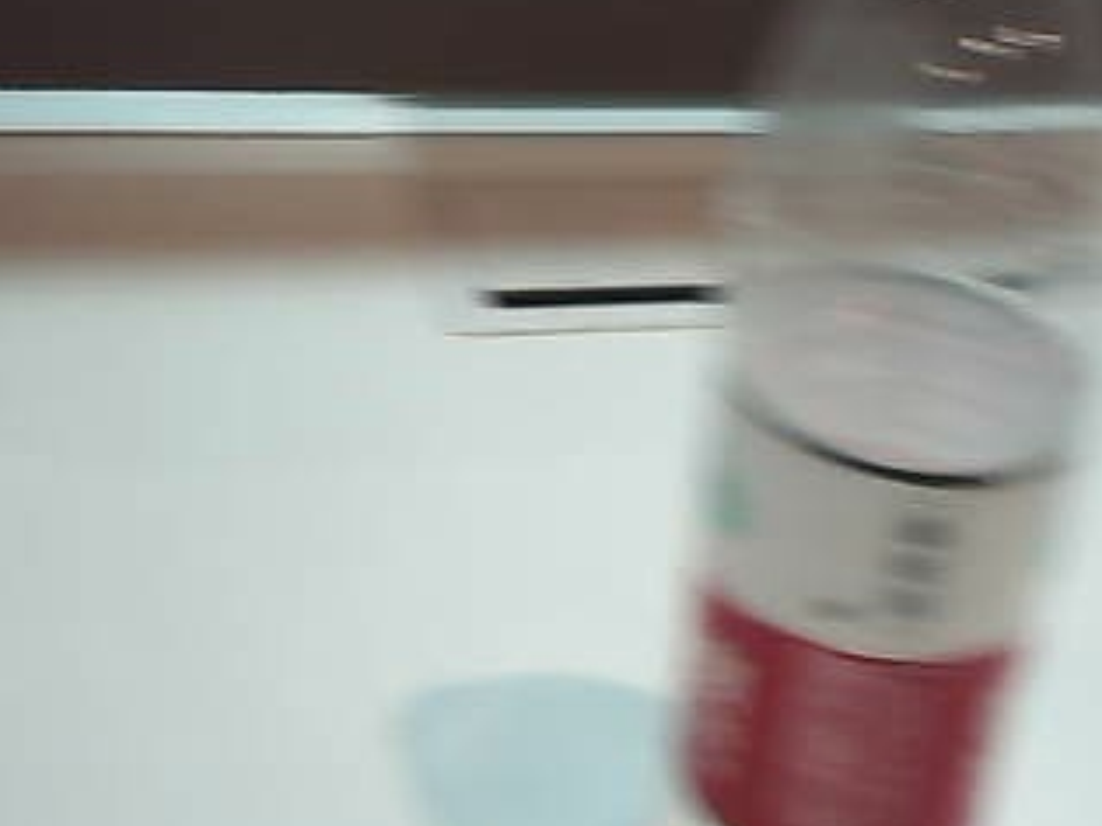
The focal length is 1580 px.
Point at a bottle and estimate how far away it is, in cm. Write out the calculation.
Pixel: (921, 208)
Endpoints: (731, 327), (1089, 391)
Span in the image = sqrt((1089 - 731)^2 + (391 - 327)^2) = 364 px
True span: about 5.5 cm
Depth = focal length * true span / span in the image = 1580 * 5.5 / 364 = 23.9 cm
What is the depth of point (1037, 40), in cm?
21.3
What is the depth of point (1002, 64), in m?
0.214
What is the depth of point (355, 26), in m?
0.593
